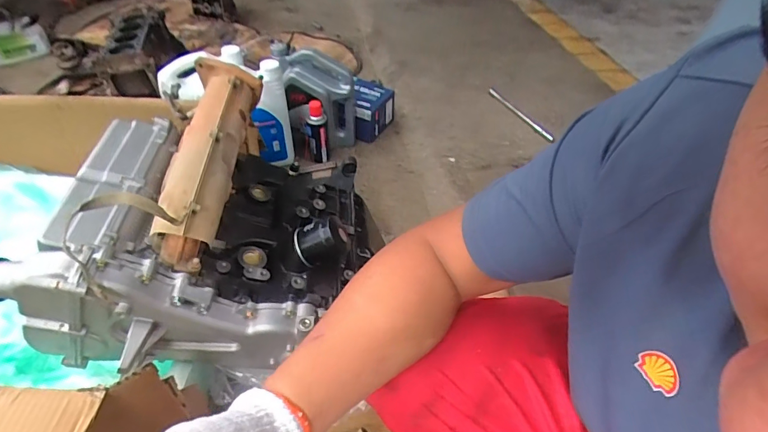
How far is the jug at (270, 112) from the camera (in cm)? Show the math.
Opposite edges: (262, 60), (278, 166)
Actual size: about 29.3 cm
Apparent size = sqrt((278 - 262)^2 + (166 - 60)^2) = 107 px
Focal length: about 410 px
Depth = focal length * actual size / apparent size = 410 * 29.3 / 107 = 112.3 cm
